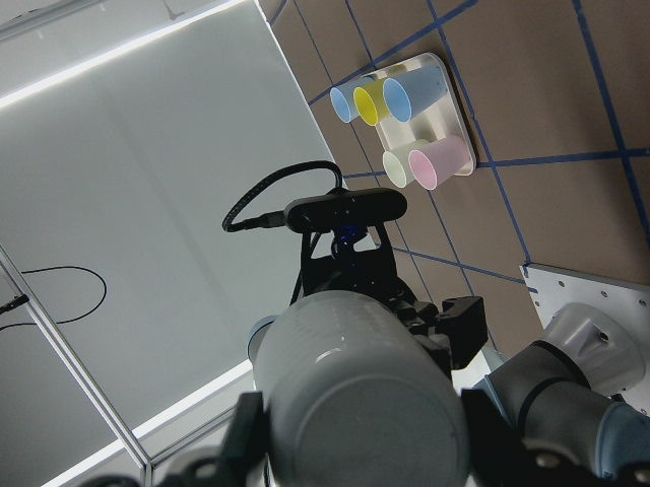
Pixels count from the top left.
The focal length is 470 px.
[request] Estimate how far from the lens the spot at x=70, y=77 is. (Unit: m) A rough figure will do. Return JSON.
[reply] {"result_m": 1.4}
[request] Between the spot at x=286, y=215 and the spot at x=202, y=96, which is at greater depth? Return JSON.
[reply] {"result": "spot at x=202, y=96"}
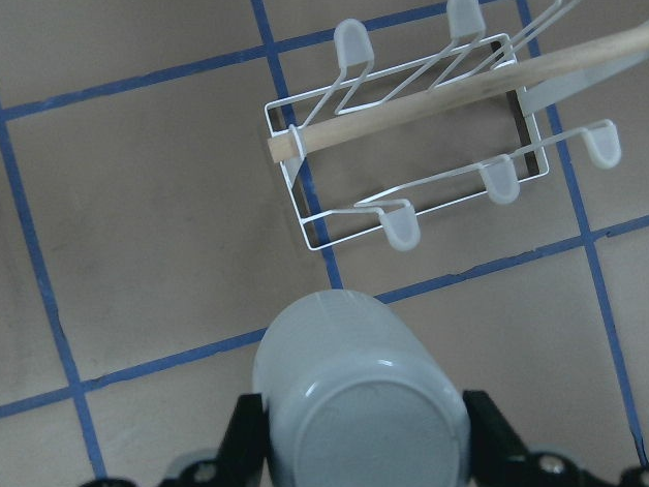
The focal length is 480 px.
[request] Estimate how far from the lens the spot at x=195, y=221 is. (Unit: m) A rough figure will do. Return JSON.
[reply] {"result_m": 0.4}
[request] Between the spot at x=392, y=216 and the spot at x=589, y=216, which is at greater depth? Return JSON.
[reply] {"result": "spot at x=589, y=216"}
